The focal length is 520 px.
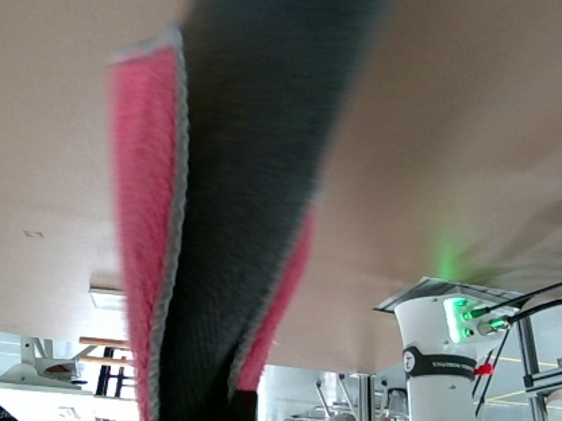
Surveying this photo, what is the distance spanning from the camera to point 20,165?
648 mm

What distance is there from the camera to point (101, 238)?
82.7cm

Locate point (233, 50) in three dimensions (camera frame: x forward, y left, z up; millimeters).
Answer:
(198, 18, 60)

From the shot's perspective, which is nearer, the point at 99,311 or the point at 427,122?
the point at 427,122

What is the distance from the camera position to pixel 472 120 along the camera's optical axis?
53.4 centimetres

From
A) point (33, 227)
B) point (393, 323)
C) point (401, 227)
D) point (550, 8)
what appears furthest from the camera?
point (393, 323)

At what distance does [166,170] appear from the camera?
167 mm

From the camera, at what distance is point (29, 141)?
60.0cm

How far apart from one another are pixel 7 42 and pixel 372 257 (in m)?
0.584

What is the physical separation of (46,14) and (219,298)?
0.388 m

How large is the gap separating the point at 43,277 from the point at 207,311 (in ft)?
3.138

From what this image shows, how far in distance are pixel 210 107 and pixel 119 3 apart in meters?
0.300

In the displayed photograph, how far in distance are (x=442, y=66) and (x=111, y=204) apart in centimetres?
47.2

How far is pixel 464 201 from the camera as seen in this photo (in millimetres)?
672

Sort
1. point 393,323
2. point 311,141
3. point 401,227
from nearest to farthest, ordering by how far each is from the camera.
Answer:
point 311,141
point 401,227
point 393,323

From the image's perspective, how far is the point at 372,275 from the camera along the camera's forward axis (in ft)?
2.973

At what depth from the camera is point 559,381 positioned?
1.685 meters

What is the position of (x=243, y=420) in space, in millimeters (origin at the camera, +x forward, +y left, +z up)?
(137, 10, -56)

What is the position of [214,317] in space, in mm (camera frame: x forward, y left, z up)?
(153, 20, -32)

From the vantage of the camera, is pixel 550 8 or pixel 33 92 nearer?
pixel 550 8

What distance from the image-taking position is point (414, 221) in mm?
726

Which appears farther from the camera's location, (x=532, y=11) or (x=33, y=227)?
(x=33, y=227)

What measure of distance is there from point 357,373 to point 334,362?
145mm
